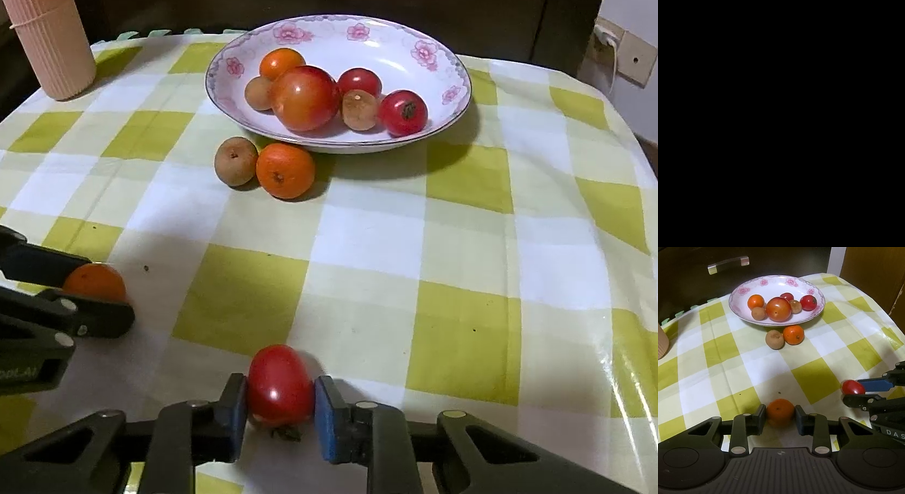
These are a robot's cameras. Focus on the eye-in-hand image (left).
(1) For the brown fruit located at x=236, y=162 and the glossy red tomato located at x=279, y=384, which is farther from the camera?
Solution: The brown fruit.
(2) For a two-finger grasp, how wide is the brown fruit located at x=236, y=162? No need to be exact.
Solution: Approximately 25mm.
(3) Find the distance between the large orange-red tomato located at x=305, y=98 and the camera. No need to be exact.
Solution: Approximately 224mm.
